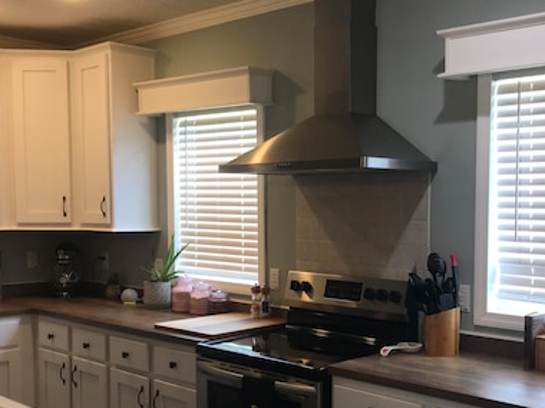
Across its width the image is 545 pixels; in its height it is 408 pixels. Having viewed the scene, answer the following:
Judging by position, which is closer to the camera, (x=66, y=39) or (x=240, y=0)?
(x=240, y=0)

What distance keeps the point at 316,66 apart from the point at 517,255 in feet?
4.11

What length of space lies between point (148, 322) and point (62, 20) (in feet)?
6.19

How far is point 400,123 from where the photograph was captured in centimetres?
336

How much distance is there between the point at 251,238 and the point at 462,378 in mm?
1800

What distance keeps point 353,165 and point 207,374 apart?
43.8 inches

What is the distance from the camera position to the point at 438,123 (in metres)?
3.22

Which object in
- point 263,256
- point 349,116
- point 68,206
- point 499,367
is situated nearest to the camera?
point 499,367

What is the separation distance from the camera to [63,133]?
4.76 m

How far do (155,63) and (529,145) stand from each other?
2.51m

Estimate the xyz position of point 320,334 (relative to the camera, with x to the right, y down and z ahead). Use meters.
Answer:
(0.22, 0.59, 3.42)

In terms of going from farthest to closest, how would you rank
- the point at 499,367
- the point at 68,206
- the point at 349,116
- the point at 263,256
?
the point at 68,206 → the point at 263,256 → the point at 349,116 → the point at 499,367

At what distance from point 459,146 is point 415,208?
34 centimetres

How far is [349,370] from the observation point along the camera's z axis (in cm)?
274

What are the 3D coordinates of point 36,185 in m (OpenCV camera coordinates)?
(-1.43, -0.11, 4.78)

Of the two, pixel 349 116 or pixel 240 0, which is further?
pixel 240 0

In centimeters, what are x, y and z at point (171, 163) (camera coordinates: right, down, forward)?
(-59, -23, 459)

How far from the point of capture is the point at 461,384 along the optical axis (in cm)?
250

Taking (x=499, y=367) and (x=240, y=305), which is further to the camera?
(x=240, y=305)

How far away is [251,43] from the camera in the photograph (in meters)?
4.09

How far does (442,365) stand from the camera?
9.19ft

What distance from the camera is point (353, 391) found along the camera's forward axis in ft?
8.95

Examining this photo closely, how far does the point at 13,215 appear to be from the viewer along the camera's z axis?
478cm
